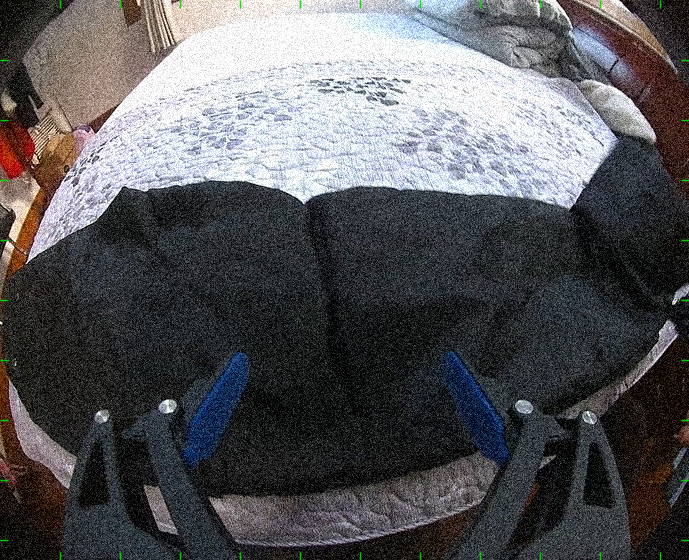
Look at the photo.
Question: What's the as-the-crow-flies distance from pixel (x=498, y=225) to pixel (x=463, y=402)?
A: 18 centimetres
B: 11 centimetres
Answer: A

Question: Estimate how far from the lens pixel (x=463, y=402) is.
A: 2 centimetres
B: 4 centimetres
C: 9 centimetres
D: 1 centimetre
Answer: C

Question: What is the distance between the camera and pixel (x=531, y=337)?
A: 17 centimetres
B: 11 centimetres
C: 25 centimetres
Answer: A

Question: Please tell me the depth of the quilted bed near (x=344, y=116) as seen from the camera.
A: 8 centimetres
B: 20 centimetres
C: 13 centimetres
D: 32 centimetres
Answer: D

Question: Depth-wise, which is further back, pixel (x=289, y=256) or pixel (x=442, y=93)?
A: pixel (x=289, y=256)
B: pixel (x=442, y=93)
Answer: B

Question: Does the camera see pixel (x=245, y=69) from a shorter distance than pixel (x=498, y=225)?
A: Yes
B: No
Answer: B

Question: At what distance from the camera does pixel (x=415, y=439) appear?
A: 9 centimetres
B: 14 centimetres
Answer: B

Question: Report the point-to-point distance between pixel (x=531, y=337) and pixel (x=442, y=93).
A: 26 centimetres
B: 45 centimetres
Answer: B

